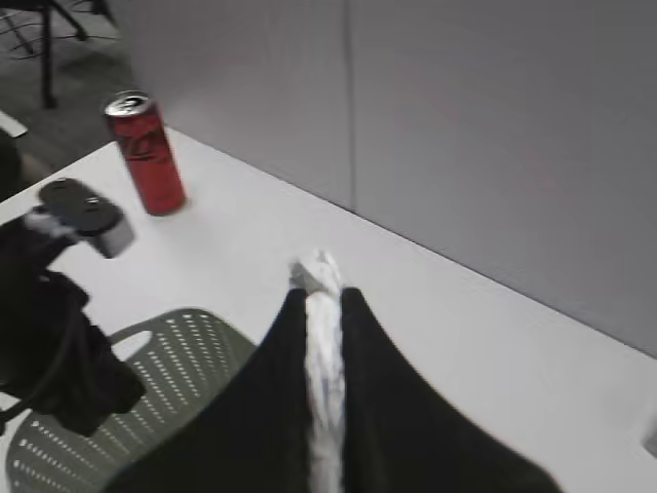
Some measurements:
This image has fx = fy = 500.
What's nearer the camera in this picture, the red can at pixel (147, 153) or the spot at pixel (95, 206)?

spot at pixel (95, 206)

From where this photo was taken, how far away is the spot at pixel (125, 370)? Use inches. Digits only.

12.2

Checking: how far is the red can at pixel (147, 153) from the spot at pixel (339, 47)? Use inches. Digits only.

9.8

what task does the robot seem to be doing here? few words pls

Handling a black device at the basket

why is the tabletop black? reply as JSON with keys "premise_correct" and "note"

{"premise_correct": false, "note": "The tabletop is white, not black."}

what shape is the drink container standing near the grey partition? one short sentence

It's a cylinder with a slightly tapered top.

How far away from the viewer does the spot at pixel (389, 33) sit? Use inches. Digits only.

16.3

